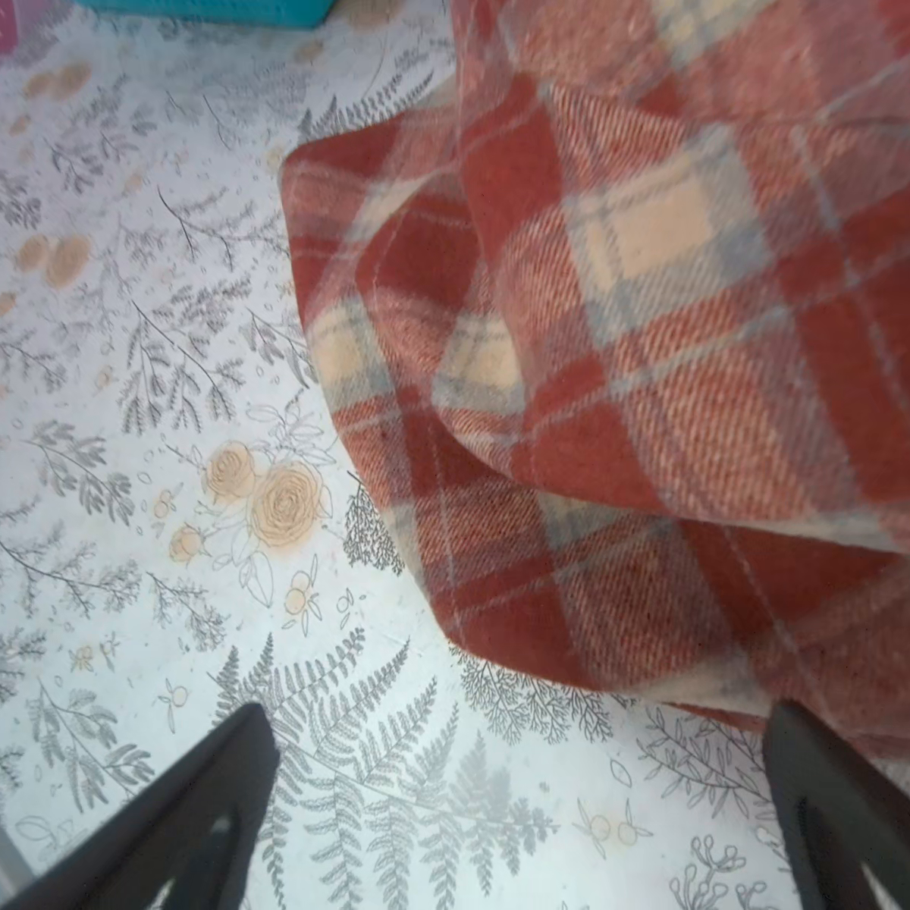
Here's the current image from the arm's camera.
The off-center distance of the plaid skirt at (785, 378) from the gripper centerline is 5.6 centimetres to the right.
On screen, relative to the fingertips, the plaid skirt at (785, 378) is higher.
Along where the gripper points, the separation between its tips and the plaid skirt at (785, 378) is 3.8 centimetres.
